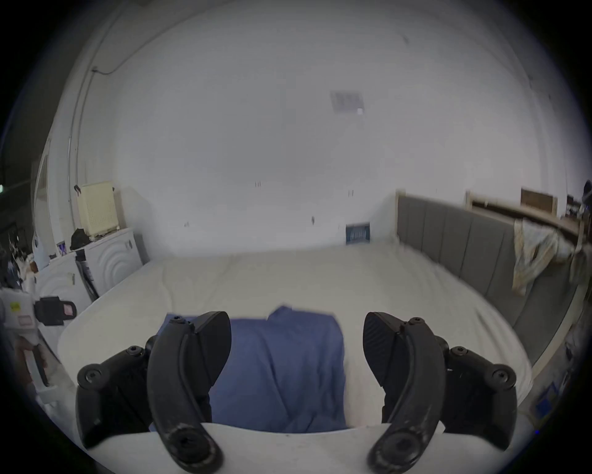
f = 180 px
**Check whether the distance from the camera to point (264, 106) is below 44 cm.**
no

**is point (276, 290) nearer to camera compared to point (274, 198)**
yes

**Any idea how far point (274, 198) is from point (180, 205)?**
approximately 77.0 cm

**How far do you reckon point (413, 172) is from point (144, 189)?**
approximately 222.0 cm

